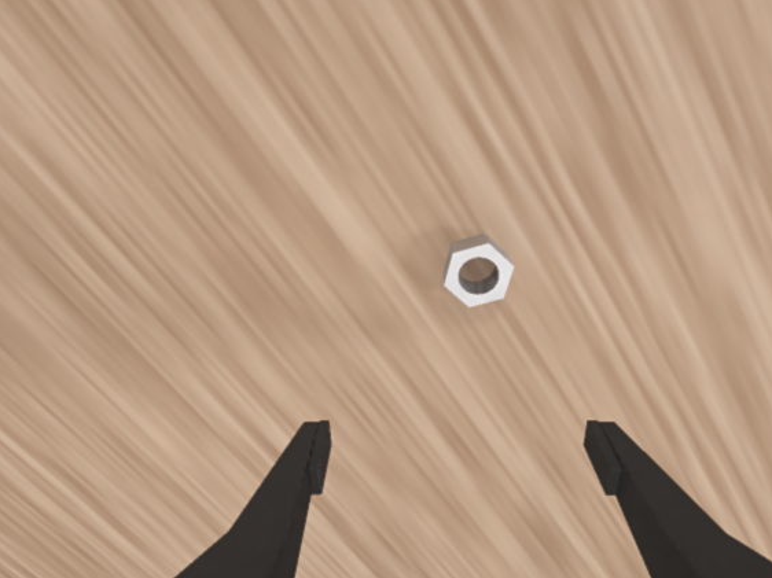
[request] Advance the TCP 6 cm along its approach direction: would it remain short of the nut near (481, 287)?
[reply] no
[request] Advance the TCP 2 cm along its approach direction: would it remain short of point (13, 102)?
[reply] yes
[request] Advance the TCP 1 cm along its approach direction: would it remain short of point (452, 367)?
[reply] yes
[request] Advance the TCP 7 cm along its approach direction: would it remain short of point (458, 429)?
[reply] no
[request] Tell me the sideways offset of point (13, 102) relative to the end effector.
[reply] Roughly 0.112 m left.
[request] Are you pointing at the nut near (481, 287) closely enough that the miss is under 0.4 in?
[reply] no
